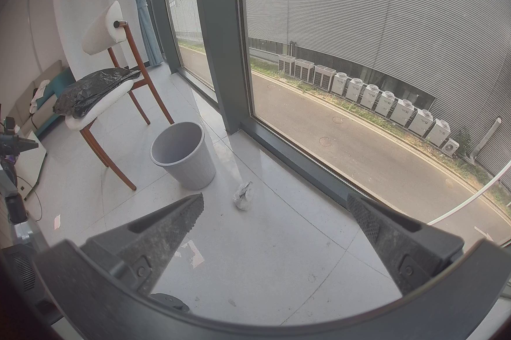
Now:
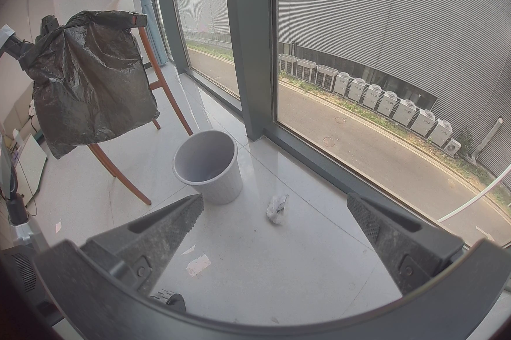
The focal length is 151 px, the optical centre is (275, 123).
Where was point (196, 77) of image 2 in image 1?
[187, 76]
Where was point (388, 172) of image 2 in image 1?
[355, 164]
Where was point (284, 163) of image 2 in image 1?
[257, 154]
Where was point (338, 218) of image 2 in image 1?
[303, 209]
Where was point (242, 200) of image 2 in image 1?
[213, 186]
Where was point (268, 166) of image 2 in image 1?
[241, 157]
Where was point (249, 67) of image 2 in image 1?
[220, 64]
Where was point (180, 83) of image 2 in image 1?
[173, 82]
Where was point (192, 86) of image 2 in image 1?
[184, 85]
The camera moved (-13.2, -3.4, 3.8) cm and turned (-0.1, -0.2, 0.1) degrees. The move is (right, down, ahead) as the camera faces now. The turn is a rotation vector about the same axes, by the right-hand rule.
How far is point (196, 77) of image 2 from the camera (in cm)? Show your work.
Match in image 1: (187, 76)
Lens distortion: too large to triangulate
Depth ≈ 136.4 cm
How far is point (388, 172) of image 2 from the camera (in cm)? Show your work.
Match in image 1: (355, 164)
Lens distortion: too large to triangulate
Depth ≈ 48.1 cm
